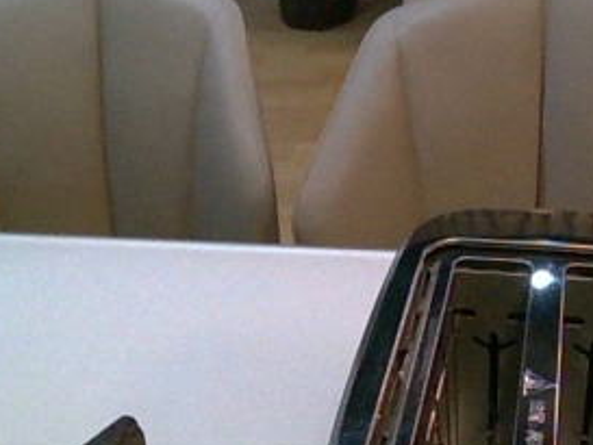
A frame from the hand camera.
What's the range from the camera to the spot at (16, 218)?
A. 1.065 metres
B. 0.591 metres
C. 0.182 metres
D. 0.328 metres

A

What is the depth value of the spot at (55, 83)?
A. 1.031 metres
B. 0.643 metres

A

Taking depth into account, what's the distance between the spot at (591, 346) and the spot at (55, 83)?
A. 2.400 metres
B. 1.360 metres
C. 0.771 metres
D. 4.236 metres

C

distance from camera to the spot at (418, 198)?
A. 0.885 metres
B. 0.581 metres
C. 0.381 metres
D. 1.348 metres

A

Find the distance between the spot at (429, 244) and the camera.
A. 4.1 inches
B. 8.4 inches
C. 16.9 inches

C

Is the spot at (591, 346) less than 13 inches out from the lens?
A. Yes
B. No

B

